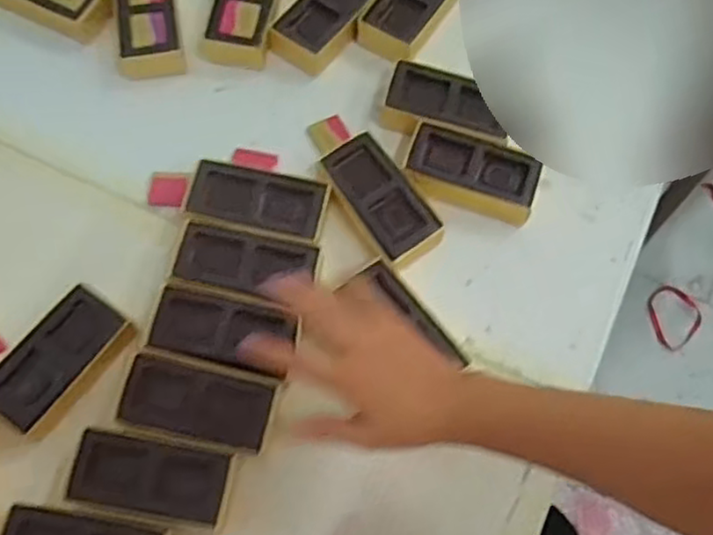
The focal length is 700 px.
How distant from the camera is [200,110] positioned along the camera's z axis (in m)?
0.65

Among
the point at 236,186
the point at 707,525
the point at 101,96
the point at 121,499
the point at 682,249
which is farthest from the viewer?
the point at 682,249

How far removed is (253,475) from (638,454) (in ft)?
0.88

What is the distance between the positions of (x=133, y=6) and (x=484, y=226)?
38.0 cm

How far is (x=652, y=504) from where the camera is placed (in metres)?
0.36

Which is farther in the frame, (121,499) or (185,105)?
(185,105)

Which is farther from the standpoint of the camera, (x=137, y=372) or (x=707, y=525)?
(x=137, y=372)

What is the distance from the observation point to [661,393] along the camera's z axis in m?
1.33

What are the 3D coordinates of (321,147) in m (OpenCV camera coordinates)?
(-0.032, -0.107, 0.637)

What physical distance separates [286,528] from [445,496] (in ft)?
0.40

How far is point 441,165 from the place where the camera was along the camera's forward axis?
60.2 cm

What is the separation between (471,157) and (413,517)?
30.1 cm

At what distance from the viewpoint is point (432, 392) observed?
428 millimetres

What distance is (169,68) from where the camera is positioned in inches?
25.79

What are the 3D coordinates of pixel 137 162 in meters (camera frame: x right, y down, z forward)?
(-0.196, -0.093, 0.631)

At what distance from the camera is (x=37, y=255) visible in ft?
1.96

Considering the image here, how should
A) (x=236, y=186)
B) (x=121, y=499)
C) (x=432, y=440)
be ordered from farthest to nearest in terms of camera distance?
(x=236, y=186)
(x=121, y=499)
(x=432, y=440)

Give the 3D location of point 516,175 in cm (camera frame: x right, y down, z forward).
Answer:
(13.6, -7.7, 59.6)

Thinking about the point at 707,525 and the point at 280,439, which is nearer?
the point at 707,525

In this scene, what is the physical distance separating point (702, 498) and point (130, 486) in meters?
0.37

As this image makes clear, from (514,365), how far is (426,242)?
0.404ft

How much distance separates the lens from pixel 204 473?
494mm

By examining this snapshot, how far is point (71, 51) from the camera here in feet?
2.16
